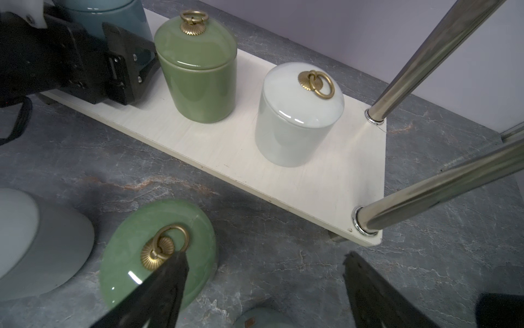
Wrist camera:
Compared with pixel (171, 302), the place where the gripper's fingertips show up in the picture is higher.
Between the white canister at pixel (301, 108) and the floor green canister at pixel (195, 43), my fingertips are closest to the white canister.
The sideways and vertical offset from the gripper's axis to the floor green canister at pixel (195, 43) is 6.1 cm to the left and 10.1 cm up.
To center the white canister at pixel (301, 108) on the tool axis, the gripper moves 2.9 cm to the right and 5.6 cm up.
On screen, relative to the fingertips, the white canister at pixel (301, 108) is higher.
